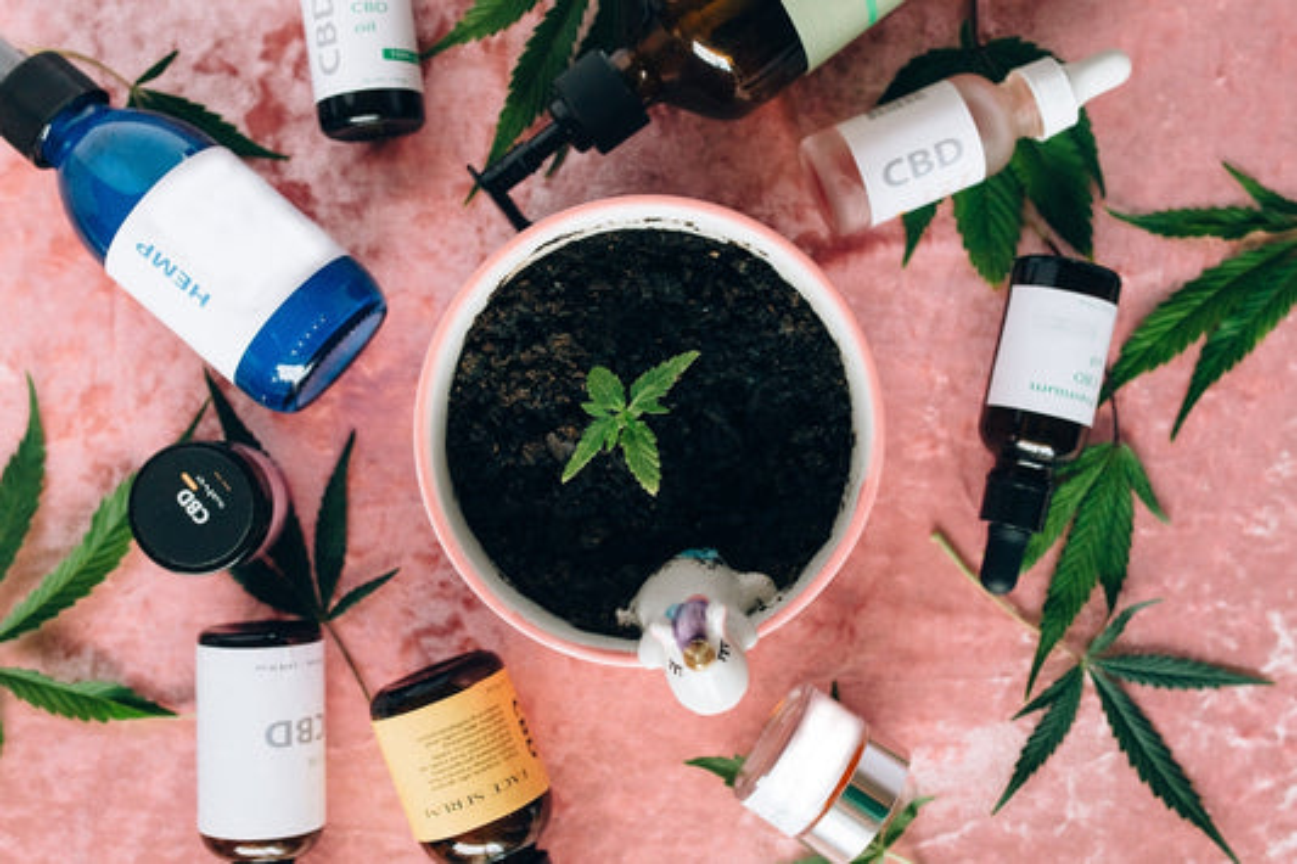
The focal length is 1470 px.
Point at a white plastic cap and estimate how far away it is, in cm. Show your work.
Pixel: (1071, 86)
Endpoints: (1037, 103), (1130, 59)
Size in the image = √((1130 - 1037)² + (103 - 59)²) = 103 px
Actual size ≈ 3.0 cm
Distance from the camera = focal length × actual size / size in the image = 1470 × 3.0 / 103 = 42.8 cm
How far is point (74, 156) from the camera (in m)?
0.42
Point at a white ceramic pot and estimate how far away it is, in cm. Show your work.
Pixel: (599, 225)
Endpoints: (419, 483), (862, 337)
Size in the image = √((862 - 419)² + (483 - 337)²) = 466 px
Actual size ≈ 13.0 cm
Distance from the camera = focal length × actual size / size in the image = 1470 × 13.0 / 466 = 41.0 cm
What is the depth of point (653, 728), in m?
0.48
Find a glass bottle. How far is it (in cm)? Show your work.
Pixel: (1040, 397)
Endpoints: (994, 592), (1071, 259)
Size in the image = √((1071 - 994)² + (592 - 259)²) = 342 px
Actual size ≈ 10.3 cm
Distance from the camera = focal length × actual size / size in the image = 1470 × 10.3 / 342 = 44.3 cm
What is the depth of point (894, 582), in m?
0.48
